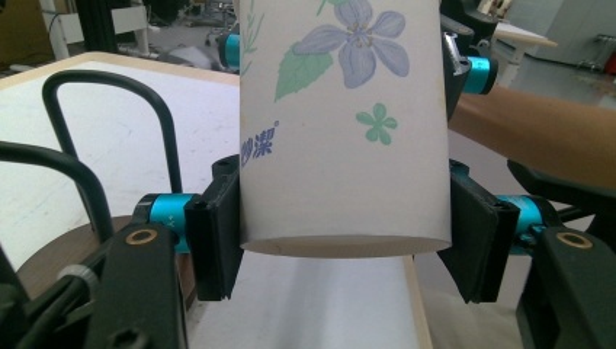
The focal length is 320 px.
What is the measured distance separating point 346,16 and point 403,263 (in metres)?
0.238

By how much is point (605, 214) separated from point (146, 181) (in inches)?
19.60

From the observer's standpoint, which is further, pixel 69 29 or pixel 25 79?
pixel 69 29

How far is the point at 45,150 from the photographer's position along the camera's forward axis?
0.105 metres

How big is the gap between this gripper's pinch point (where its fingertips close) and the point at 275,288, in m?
0.138

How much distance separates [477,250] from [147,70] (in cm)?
63.8

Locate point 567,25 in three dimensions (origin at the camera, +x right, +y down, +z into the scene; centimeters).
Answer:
(317.9, -180.5, 380.9)

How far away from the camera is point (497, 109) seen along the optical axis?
26.7 cm

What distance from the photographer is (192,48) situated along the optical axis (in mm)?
2050

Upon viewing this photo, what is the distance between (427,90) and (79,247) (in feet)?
0.792

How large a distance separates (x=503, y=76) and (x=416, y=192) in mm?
3573

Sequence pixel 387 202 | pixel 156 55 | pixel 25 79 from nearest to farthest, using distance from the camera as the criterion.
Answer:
pixel 387 202
pixel 25 79
pixel 156 55

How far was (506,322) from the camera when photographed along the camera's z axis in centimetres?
37.6

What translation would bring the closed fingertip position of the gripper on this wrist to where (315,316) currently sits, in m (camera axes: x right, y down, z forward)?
(-0.004, 0.089, 0.097)

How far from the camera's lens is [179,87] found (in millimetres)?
525

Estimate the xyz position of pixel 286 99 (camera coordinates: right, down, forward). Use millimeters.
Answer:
(-4, -15, 64)

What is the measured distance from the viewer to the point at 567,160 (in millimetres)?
273

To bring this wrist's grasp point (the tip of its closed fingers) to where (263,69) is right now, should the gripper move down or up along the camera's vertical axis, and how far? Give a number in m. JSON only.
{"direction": "up", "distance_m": 0.030}

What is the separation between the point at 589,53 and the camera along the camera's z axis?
385.6 cm

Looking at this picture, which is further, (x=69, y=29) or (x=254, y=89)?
(x=69, y=29)

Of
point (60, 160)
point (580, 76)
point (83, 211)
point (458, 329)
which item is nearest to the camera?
point (60, 160)

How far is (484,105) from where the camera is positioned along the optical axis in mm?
267

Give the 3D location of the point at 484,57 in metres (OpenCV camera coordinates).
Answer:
(0.087, -0.057, 0.154)

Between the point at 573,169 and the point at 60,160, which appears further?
the point at 573,169

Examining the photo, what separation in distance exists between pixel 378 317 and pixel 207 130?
1.015 feet

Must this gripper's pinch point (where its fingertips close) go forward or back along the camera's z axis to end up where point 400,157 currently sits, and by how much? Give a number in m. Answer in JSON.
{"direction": "back", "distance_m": 0.051}

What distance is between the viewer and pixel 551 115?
26.7 centimetres
